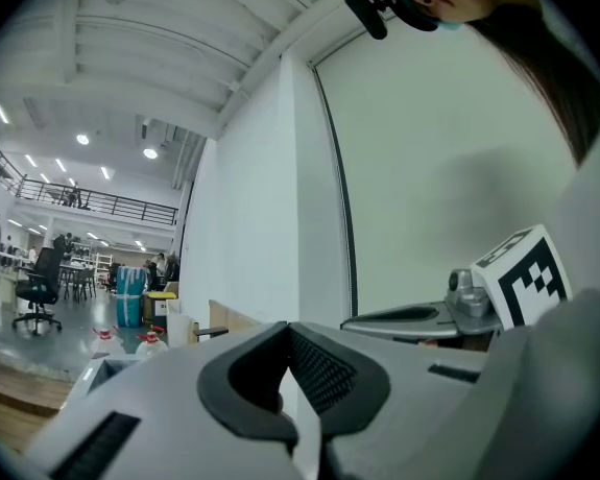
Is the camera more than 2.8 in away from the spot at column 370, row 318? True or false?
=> true
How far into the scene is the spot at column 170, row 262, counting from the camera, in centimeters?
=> 368.5 cm
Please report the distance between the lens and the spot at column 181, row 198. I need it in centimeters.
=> 520.6 cm
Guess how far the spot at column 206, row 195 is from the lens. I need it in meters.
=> 1.368 m
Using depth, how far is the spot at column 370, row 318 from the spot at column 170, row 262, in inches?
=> 206.2 in
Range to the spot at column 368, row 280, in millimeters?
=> 447 mm
